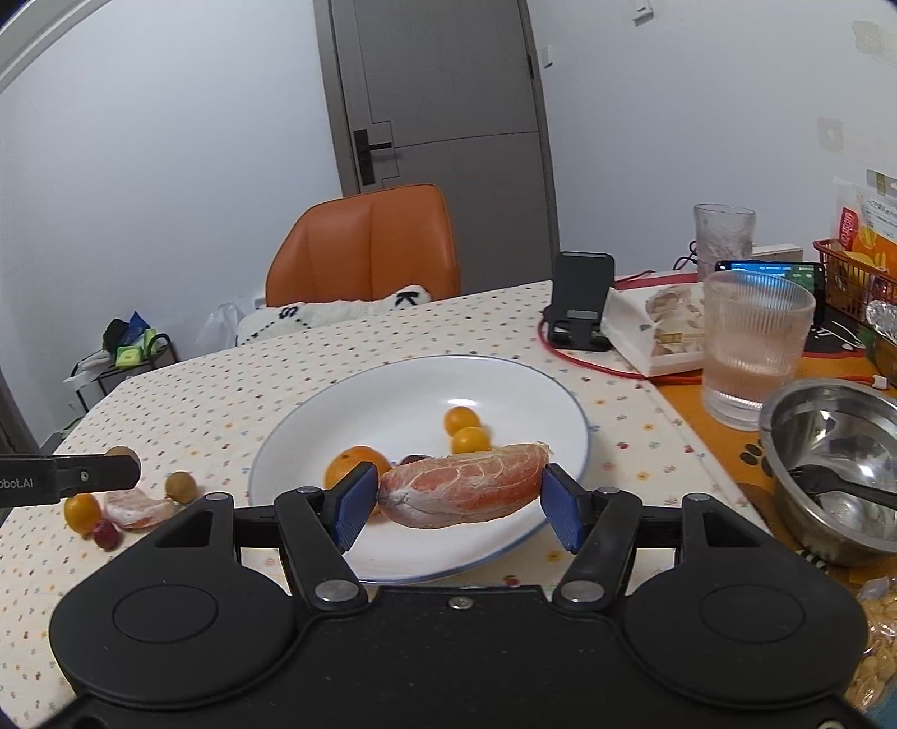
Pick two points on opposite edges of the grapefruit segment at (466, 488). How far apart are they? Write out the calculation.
Real size: about 2.3 cm
Edge pixels: (461, 453), (471, 524)
Apparent size = sqrt((471 - 461)^2 + (524 - 453)^2) = 72 px
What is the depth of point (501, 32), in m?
1.32
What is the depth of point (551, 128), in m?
1.50
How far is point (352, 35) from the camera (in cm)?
124.2
